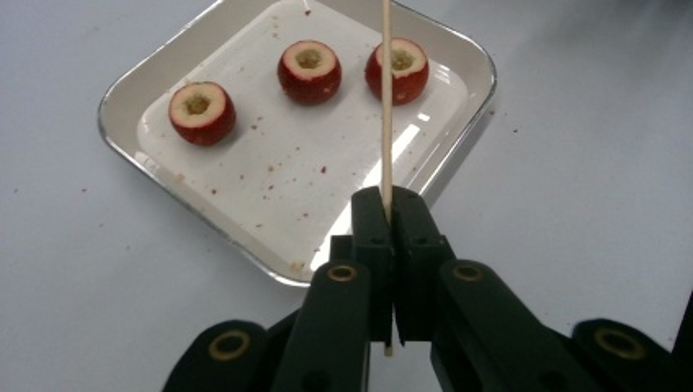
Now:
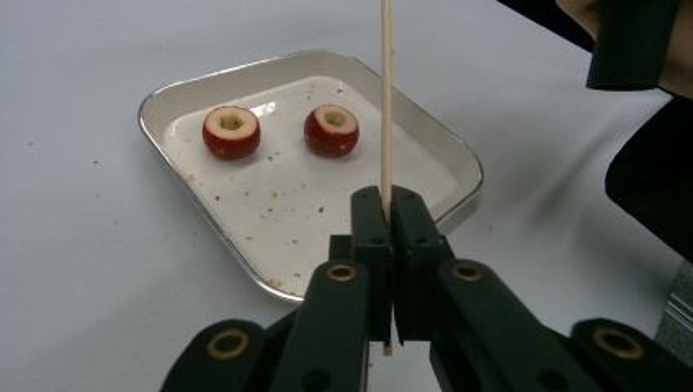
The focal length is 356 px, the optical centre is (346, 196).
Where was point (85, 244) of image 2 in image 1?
[108, 278]
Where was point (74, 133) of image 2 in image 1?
[50, 164]
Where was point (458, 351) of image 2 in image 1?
on the gripper
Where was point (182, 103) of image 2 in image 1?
[141, 94]
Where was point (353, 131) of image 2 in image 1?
[333, 68]
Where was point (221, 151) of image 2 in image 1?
[199, 139]
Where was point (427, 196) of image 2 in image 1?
[436, 116]
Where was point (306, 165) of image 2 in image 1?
[294, 123]
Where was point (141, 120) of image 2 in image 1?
[104, 134]
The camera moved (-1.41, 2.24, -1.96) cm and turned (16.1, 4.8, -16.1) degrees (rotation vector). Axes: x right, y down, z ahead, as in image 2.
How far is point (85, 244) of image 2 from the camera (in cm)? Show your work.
In image 1: (108, 278)
Lens distortion: small
With the camera's turn undone = (108, 278) rotated by (-16.1, -4.8, 16.1) degrees = (8, 313)
Shift in x = 8 - 85 = -77 px
Pixels from centre = 8 - 346 = -338 px
Depth = (focal length * move right - pixels from centre * move ahead) / shift = (356 * (-1.41) - (-338) * (-1.96)) / (-77) = (-501.96 - 662.48) / (-77) = -1164.44 / (-77) = 15.1 cm
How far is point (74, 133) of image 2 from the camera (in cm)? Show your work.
In image 1: (50, 164)
Lens distortion: small
With the camera's turn undone = (50, 164) rotated by (-16.1, -4.8, 16.1) degrees = (11, 174)
Shift in x = 11 - 74 = -63 px
Pixels from centre = 11 - 346 = -335 px
Depth = (focal length * move right - pixels from centre * move ahead) / shift = (356 * (-1.41) - (-335) * (-1.96)) / (-63) = (-501.96 - 656.6) / (-63) = -1158.56 / (-63) = 18.4 cm
